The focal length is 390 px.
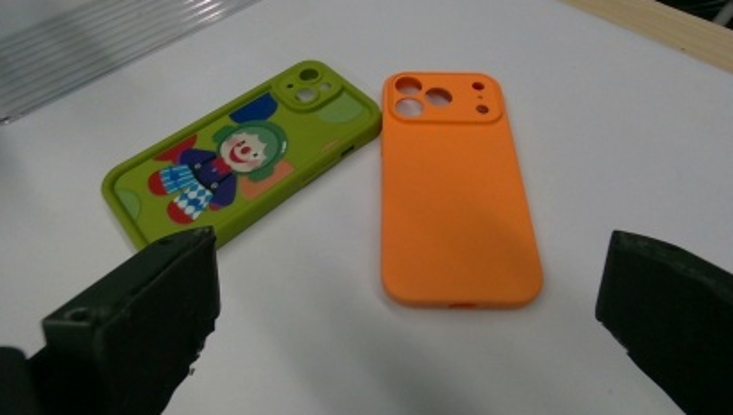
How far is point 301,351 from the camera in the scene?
0.17m

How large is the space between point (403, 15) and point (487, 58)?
7.9 centimetres

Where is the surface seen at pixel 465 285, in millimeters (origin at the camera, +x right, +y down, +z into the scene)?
(45, 35, 175)

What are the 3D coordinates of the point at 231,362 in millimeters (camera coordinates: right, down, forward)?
(-60, 68, 171)

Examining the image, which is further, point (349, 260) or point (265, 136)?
point (265, 136)

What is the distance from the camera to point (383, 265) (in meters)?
0.18

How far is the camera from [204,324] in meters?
0.08

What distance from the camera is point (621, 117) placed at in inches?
9.43

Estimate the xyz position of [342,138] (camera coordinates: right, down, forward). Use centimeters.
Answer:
(-1.4, -3.9, 22.2)

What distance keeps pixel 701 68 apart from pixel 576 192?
0.487ft

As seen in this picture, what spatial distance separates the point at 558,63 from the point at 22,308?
1.130 ft

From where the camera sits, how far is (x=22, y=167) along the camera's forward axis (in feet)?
0.77

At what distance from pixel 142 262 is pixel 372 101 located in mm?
185

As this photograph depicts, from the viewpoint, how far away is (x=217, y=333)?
177 mm

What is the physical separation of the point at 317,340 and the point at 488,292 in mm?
80

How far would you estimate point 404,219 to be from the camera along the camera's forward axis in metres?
0.19

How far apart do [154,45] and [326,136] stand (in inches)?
6.84

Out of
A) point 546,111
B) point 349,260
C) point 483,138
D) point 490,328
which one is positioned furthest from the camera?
point 546,111

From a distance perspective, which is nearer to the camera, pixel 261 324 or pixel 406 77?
pixel 261 324

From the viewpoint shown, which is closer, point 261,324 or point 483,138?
point 261,324

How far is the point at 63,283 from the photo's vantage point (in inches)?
7.61

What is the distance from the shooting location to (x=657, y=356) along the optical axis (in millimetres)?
76

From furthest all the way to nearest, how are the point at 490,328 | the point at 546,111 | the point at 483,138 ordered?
the point at 546,111
the point at 483,138
the point at 490,328
